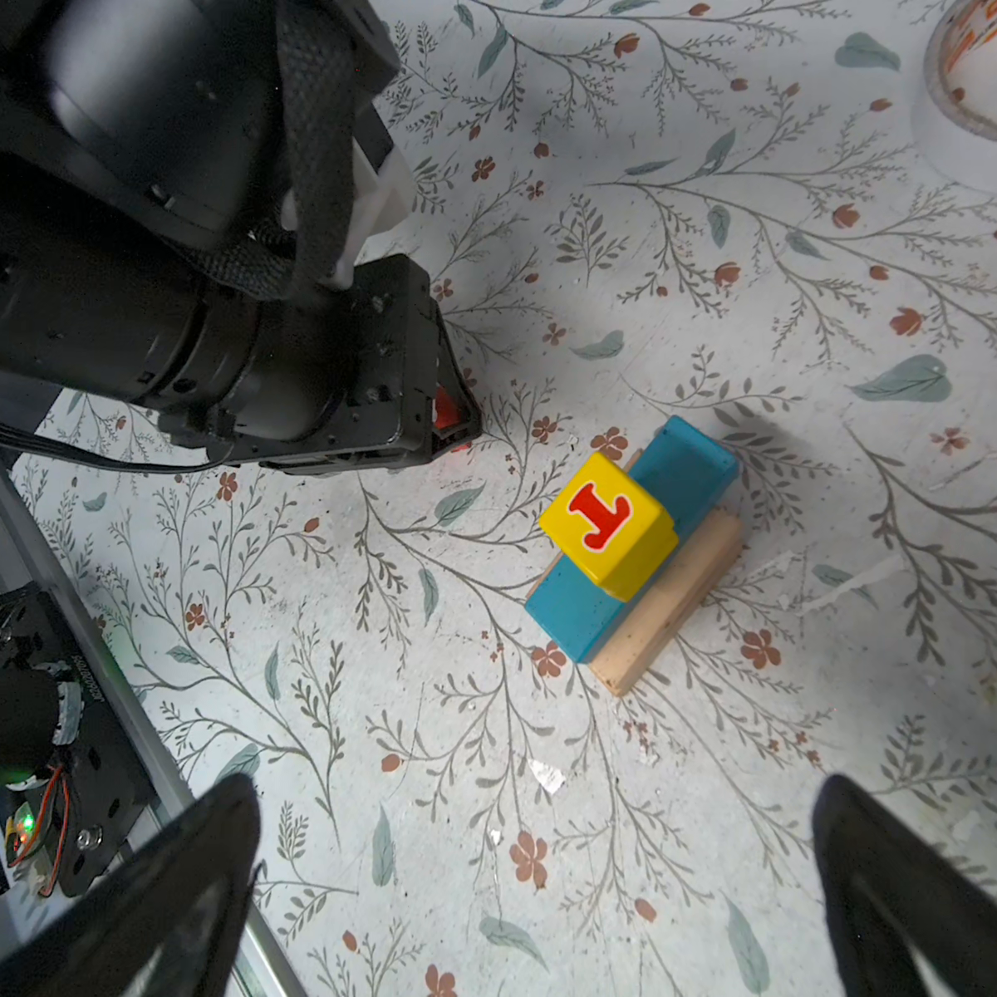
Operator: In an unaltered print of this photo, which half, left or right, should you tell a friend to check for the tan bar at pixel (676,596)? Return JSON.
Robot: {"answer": "right"}
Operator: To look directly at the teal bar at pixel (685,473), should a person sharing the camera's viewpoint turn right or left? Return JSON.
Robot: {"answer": "right"}
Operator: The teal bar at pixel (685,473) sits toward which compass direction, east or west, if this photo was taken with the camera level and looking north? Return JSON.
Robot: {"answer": "east"}
